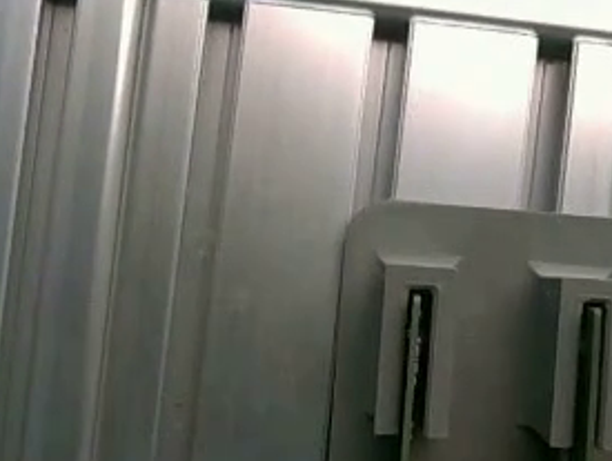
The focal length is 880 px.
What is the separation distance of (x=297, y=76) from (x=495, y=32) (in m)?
0.049

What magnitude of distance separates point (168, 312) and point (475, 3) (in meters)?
0.104

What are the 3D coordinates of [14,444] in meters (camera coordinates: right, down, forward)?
(-0.068, 0.050, 0.210)

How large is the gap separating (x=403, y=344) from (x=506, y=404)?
0.035m

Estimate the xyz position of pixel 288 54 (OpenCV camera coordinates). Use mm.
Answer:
(-4, -42, 210)

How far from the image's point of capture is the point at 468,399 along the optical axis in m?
0.198

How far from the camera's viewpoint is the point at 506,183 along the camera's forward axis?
206 mm

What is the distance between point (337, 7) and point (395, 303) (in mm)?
76

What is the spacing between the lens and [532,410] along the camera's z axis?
0.625 feet

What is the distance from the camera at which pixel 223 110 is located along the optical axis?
0.697 feet

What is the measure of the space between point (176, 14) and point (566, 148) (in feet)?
0.321

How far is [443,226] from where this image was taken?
20.2 centimetres

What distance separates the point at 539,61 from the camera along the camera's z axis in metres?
0.211

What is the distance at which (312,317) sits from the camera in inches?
8.11

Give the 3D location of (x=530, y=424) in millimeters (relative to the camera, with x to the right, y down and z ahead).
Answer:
(51, 44, 193)

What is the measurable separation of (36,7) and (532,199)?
0.414 ft

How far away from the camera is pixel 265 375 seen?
0.206 m

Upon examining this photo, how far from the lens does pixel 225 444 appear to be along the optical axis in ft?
0.674
